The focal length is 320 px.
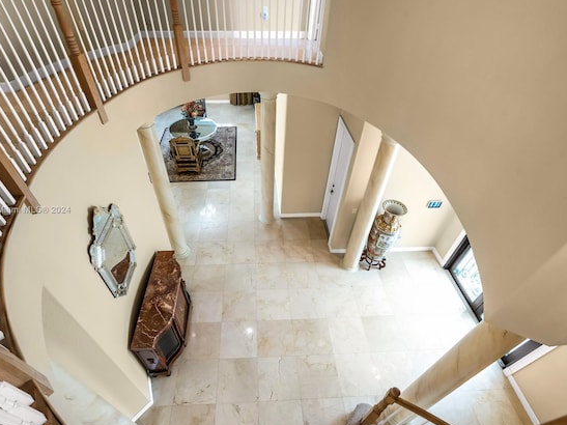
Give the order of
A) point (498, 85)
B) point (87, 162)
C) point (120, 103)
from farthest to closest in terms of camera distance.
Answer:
1. point (120, 103)
2. point (87, 162)
3. point (498, 85)

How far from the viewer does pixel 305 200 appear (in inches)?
267

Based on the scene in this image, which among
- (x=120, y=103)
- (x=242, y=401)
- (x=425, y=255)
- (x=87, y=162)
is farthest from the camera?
(x=425, y=255)

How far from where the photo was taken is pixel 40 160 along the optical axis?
219 cm

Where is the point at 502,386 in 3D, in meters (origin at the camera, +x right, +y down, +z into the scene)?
(3.06, 2.44, 4.61)

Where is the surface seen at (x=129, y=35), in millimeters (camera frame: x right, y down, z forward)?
(-2073, -2366, 4136)

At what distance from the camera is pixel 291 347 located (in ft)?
16.0

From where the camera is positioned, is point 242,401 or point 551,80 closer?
point 551,80

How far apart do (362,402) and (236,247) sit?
3.36 metres

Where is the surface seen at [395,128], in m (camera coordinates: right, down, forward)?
(1.19, -0.91, 3.45)

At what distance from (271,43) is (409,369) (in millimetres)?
5065

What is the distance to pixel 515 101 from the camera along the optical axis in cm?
205

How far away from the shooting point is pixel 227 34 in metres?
4.30

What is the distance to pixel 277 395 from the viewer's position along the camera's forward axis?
4369 mm

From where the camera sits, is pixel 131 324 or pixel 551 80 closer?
pixel 551 80

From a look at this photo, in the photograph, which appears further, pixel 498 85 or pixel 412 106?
pixel 412 106

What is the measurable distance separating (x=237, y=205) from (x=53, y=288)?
5.15m

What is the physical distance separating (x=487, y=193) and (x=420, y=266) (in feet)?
13.4

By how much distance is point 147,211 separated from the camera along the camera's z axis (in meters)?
4.35

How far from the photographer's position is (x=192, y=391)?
4353mm

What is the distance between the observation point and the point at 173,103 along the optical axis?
4066mm

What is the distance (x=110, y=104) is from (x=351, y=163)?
347 cm

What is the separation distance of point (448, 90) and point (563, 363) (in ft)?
12.0
